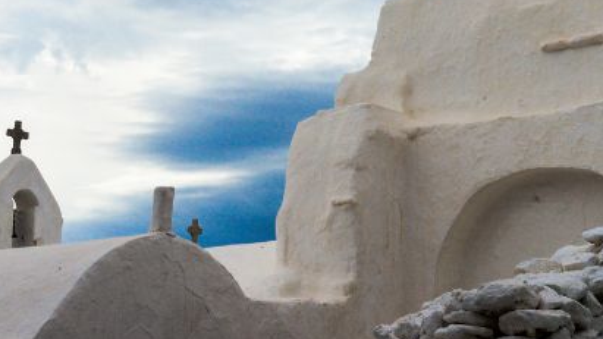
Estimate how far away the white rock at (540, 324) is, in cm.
370.1
